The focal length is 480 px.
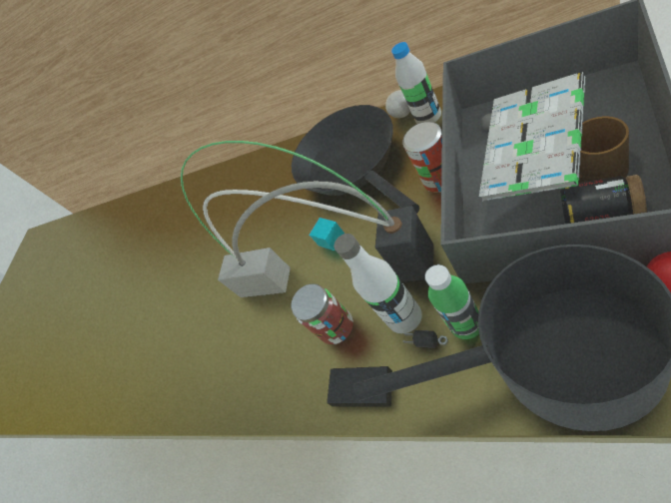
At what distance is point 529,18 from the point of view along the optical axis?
1.094 meters

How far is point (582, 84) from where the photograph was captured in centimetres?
72.8

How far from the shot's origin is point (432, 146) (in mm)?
805

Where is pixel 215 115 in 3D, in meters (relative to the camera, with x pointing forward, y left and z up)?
(1.372, 0.354, 0.401)

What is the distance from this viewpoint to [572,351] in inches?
25.87

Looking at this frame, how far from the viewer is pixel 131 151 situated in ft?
4.987

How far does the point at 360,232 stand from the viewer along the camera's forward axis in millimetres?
933

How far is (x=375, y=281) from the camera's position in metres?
0.665

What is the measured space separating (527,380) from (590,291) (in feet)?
0.499

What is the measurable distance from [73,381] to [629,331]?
3.652 ft

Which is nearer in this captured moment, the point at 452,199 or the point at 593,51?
the point at 452,199

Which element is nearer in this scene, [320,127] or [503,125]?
[503,125]

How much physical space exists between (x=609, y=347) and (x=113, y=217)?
1.305m

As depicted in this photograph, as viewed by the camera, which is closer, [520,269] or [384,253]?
[520,269]

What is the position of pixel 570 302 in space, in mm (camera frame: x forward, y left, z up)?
(691, -324, -71)

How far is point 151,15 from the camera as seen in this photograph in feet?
3.663

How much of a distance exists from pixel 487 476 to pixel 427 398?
61.7 centimetres

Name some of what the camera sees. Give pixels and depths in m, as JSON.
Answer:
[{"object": "charger", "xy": [423, 338], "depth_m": 0.732}, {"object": "jar", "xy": [322, 313], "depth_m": 0.750}, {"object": "can", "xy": [425, 154], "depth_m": 0.814}, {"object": "bottle", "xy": [452, 302], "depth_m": 0.645}]
